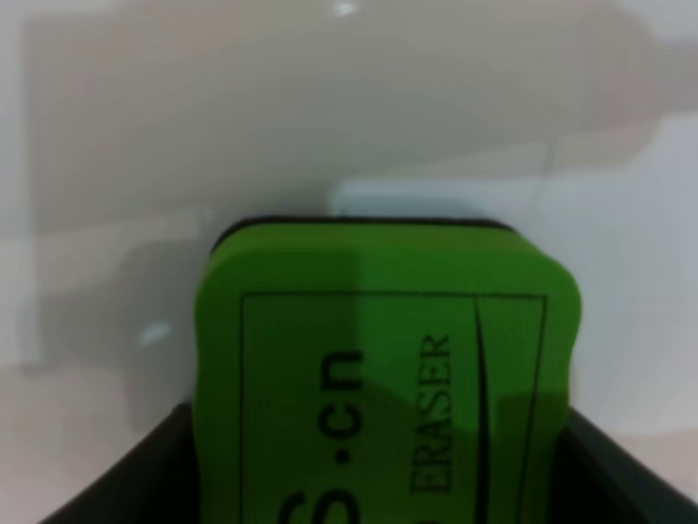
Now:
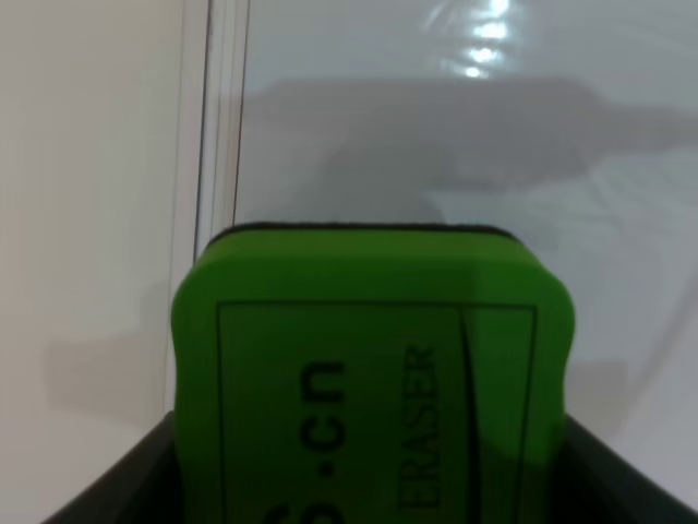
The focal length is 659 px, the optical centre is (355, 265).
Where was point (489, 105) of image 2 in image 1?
out of view
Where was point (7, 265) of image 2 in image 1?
out of view
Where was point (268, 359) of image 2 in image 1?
moved
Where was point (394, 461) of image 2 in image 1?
moved
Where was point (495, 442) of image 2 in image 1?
moved
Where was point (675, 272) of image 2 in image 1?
out of view
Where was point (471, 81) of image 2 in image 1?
out of view
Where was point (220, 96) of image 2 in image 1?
out of view
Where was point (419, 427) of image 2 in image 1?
moved
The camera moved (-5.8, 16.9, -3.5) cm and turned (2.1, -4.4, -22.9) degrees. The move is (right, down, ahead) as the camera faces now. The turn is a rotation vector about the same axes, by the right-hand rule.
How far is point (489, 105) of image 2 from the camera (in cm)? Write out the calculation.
Match in image 1: out of view, so can't triangulate
Depth ~ 19.5 cm
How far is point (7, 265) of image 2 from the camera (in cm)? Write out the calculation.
Match in image 1: out of view, so can't triangulate
Depth ~ 21.9 cm
